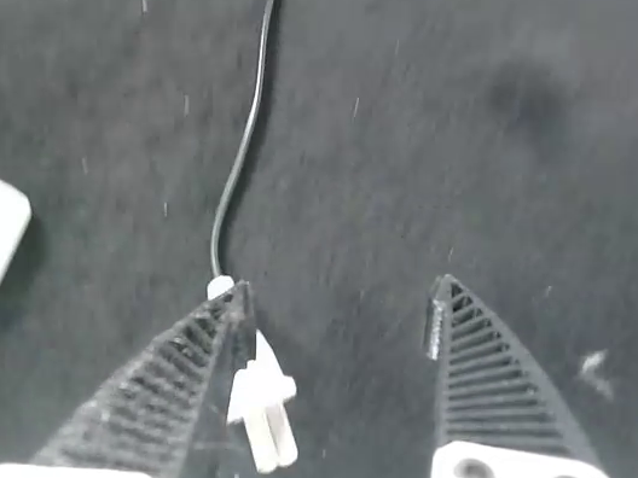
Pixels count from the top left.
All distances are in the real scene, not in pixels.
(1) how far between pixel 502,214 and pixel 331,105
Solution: Estimated: 2.6 inches.
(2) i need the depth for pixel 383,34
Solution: It's roughly 7.6 inches from the lens.
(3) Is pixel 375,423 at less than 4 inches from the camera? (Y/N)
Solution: N
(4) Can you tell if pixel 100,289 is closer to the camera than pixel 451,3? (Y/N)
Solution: Y
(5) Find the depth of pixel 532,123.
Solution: I'd say 7.5 inches.
